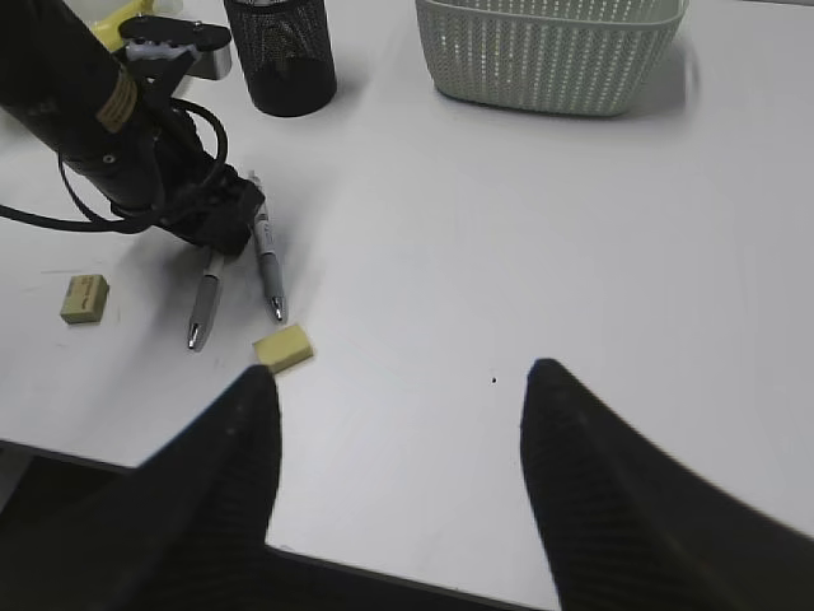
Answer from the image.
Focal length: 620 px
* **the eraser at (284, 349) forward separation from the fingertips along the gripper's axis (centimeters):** 21.6
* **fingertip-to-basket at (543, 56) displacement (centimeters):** 10.8 right, 3.4 up, 37.4 forward
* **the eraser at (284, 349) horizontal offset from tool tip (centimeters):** 6.5 left
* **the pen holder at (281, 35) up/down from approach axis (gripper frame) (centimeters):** 4.8 up
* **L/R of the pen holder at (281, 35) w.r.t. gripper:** left
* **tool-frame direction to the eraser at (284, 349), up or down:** down
